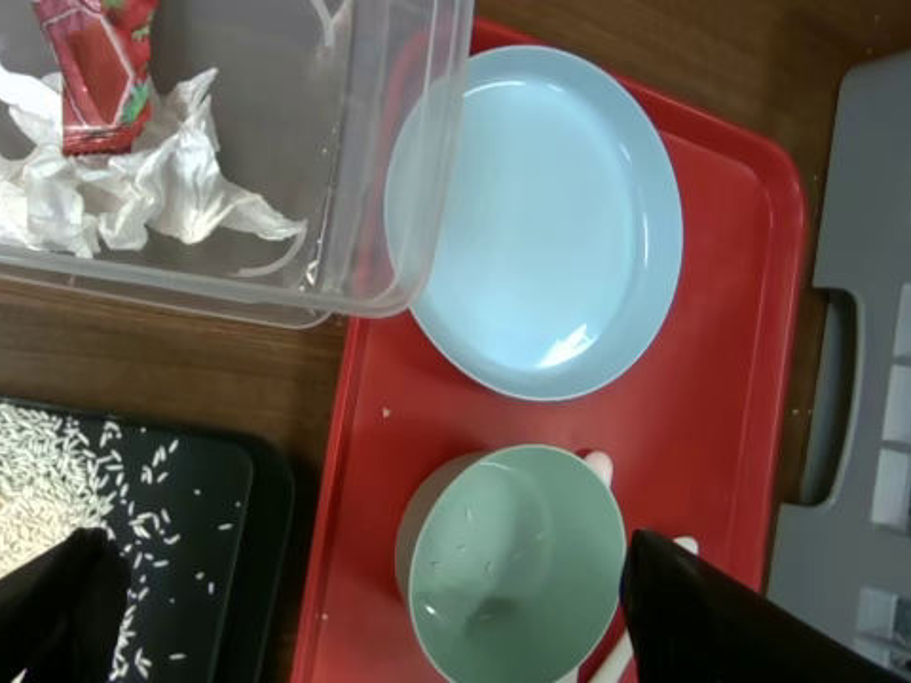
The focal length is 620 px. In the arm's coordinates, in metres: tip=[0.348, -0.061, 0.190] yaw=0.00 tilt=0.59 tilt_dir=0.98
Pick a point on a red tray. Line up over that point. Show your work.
Red tray: pixel (684, 420)
Going straight down, the gripper lands at: (221, 425)
Gap right in the image: about 0.281 m
Gap up in the image: about -0.005 m
Image right, in the arm's axes = (cos(yaw), sin(yaw)) = (cos(0.00), sin(0.00)) = (1.000, 0.000)
Image up, in the arm's axes = (-sin(yaw), cos(yaw)) = (0.000, 1.000)
Move = gap right * image right + gap up * image up = 0.281 * (1.000, 0.000) + (-0.005) * (0.000, 1.000) = (0.281, -0.005) m
Goal = tip + move = (0.348, -0.061) + (0.281, -0.005) = (0.629, -0.066) m
Distance to move = sqrt(0.281^2 + (-0.005)^2) = 0.281 m
Lined up to begin with (within 0.02 m)? 0.281 >= 0.02, so no
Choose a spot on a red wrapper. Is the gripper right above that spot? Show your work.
Red wrapper: pixel (97, 31)
Going straight down, the gripper lands at: (221, 425)
Gap right in the image: about -0.053 m
Gap up in the image: about 0.151 m
Image right, in the arm's axes = (cos(yaw), sin(yaw)) = (cos(0.00), sin(0.00)) = (1.000, 0.000)
Image up, in the arm's axes = (-sin(yaw), cos(yaw)) = (0.000, 1.000)
Move = gap right * image right + gap up * image up = -0.053 * (1.000, 0.000) + 0.151 * (0.000, 1.000) = (-0.053, 0.151) m
Goal = tip + move = (0.348, -0.061) + (-0.053, 0.151) = (0.295, 0.090) m
Distance to move = sqrt((-0.053)^2 + 0.151^2) = 0.160 m
Lined up (within 0.02 m)? 0.160 >= 0.02, so no
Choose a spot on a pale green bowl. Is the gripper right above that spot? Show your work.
Pale green bowl: pixel (511, 551)
Going straight down, the gripper lands at: (221, 425)
Gap right in the image: about 0.154 m
Gap up in the image: about -0.072 m
Image right, in the arm's axes = (cos(yaw), sin(yaw)) = (cos(0.00), sin(0.00)) = (1.000, 0.000)
Image up, in the arm's axes = (-sin(yaw), cos(yaw)) = (0.000, 1.000)
Move = gap right * image right + gap up * image up = 0.154 * (1.000, 0.000) + (-0.072) * (0.000, 1.000) = (0.154, -0.072) m
Goal = tip + move = (0.348, -0.061) + (0.154, -0.072) = (0.502, -0.133) m
Distance to move = sqrt(0.154^2 + (-0.072)^2) = 0.170 m
Lined up (within 0.02 m)? 0.170 >= 0.02, so no
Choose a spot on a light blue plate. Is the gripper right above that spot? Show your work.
Light blue plate: pixel (539, 310)
Going straight down, the gripper lands at: (221, 425)
Gap right in the image: about 0.170 m
Gap up in the image: about 0.059 m
Image right, in the arm's axes = (cos(yaw), sin(yaw)) = (cos(0.00), sin(0.00)) = (1.000, 0.000)
Image up, in the arm's axes = (-sin(yaw), cos(yaw)) = (0.000, 1.000)
Move = gap right * image right + gap up * image up = 0.170 * (1.000, 0.000) + 0.059 * (0.000, 1.000) = (0.170, 0.059) m
Goal = tip + move = (0.348, -0.061) + (0.170, 0.059) = (0.518, -0.002) m
Distance to move = sqrt(0.170^2 + 0.059^2) = 0.180 m
Lined up (within 0.02 m)? 0.180 >= 0.02, so no
